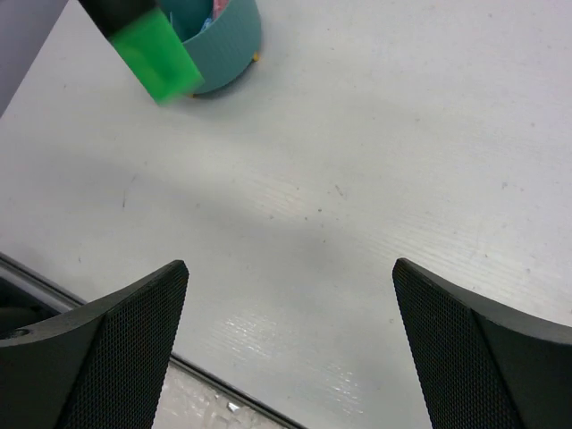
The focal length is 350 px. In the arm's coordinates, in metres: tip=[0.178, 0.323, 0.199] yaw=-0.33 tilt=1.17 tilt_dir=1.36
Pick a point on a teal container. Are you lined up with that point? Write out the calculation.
Teal container: pixel (223, 49)
Where the gripper would land if lowered straight down: (344, 294)
Gap right in the picture ≈ -0.103 m
Gap up in the picture ≈ 0.238 m
Picture right, in the arm's axes = (cos(yaw), sin(yaw)) = (cos(-0.33), sin(-0.33)) = (0.946, -0.324)
Picture up, in the arm's axes = (-sin(yaw), cos(yaw)) = (0.324, 0.946)
Move = gap right · picture right + gap up · picture up = -0.103 · (0.946, -0.324) + 0.238 · (0.324, 0.946) = (-0.020, 0.259) m
New position = tip + move = (0.178, 0.323) + (-0.020, 0.259) = (0.158, 0.582) m
Distance to move = √((-0.020)² + 0.259²) = 0.260 m
Lined up (within 0.02 m)? 0.260 ≥ 0.02, so no
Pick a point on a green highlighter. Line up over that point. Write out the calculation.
Green highlighter: pixel (136, 27)
Where the gripper would land if lowered straight down: (344, 294)
Gap right in the picture ≈ -0.053 m
Gap up in the picture ≈ 0.093 m
Picture right, in the arm's axes = (cos(yaw), sin(yaw)) = (cos(-0.33), sin(-0.33)) = (0.946, -0.324)
Picture up, in the arm's axes = (-sin(yaw), cos(yaw)) = (0.324, 0.946)
Move = gap right · picture right + gap up · picture up = -0.053 · (0.946, -0.324) + 0.093 · (0.324, 0.946) = (-0.020, 0.105) m
New position = tip + move = (0.178, 0.323) + (-0.020, 0.105) = (0.158, 0.428) m
Distance to move = √((-0.020)² + 0.105²) = 0.107 m
Lined up before the move (within 0.02 m)? 0.107 ≥ 0.02, so no
